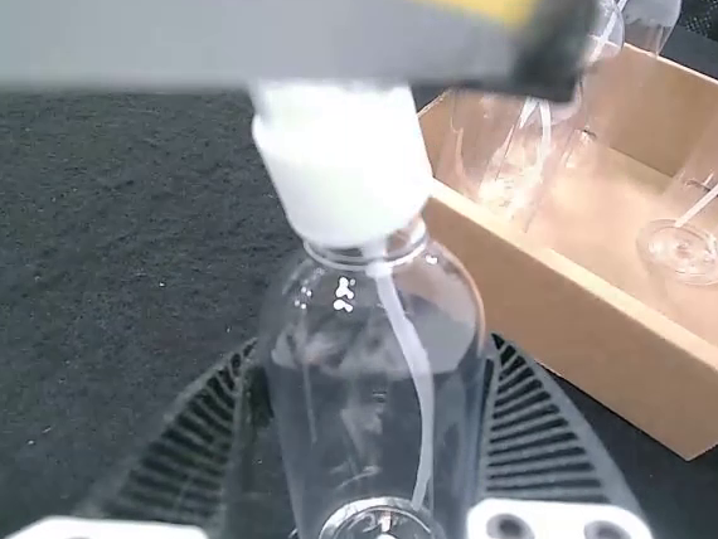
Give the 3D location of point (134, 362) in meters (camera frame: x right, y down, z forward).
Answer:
(-0.083, 0.034, 0.212)

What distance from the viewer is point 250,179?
0.883 feet

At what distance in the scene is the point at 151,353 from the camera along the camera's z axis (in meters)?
0.214

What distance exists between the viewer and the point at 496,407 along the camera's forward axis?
102mm

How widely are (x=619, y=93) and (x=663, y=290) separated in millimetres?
92

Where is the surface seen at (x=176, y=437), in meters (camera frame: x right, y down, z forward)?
(-0.030, 0.027, 0.093)

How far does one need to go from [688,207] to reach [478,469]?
0.227 meters

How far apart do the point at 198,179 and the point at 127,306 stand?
0.072 m

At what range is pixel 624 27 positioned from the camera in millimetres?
228

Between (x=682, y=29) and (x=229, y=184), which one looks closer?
(x=229, y=184)

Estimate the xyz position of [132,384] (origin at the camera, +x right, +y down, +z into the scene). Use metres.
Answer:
(-0.082, 0.042, 0.207)

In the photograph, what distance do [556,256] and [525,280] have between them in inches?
0.58

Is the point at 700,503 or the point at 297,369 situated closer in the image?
the point at 297,369

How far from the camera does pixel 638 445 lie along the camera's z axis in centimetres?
20.5

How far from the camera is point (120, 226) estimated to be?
9.78 inches

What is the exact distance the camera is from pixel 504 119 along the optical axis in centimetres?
19.2

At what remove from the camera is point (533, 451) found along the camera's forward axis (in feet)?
0.302

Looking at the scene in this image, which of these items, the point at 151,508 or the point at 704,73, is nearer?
the point at 151,508

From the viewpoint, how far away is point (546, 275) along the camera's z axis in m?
0.198

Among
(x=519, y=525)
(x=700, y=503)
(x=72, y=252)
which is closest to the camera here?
(x=519, y=525)

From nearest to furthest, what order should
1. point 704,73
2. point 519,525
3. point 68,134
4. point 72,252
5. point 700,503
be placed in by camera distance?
point 519,525 → point 700,503 → point 72,252 → point 68,134 → point 704,73

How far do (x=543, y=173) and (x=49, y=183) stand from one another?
0.706 ft
